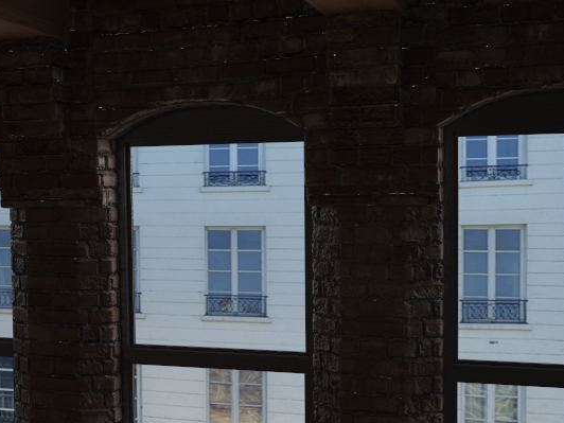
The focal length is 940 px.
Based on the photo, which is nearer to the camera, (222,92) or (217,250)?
(222,92)

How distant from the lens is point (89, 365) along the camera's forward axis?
4212mm

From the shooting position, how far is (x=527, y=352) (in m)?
3.87

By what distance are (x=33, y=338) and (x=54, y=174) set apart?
78 centimetres

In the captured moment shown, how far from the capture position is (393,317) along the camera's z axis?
3.81 metres

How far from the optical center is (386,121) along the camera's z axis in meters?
3.67

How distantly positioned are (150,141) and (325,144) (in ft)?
2.92

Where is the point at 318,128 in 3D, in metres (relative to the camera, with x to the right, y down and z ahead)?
(0.14, -0.33, 3.83)

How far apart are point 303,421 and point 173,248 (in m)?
0.97

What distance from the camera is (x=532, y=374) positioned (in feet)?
12.6

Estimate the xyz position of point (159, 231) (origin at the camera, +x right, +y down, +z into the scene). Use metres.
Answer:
(-0.56, 0.09, 4.29)

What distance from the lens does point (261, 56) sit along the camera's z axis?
153 inches

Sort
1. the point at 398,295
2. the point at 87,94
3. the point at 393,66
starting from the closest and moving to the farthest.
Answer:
the point at 393,66 → the point at 398,295 → the point at 87,94

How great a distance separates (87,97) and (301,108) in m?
0.97

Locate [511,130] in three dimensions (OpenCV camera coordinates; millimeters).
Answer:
(912, -320, 3854)

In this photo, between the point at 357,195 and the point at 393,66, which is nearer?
the point at 393,66

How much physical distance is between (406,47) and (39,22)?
4.91ft

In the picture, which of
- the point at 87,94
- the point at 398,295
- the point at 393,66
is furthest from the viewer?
the point at 87,94

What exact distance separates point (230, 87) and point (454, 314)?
4.32ft

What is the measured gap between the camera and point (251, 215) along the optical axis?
164 inches

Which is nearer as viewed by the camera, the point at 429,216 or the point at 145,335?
the point at 429,216

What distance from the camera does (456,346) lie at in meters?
3.93

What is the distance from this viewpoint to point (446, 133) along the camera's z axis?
389 centimetres
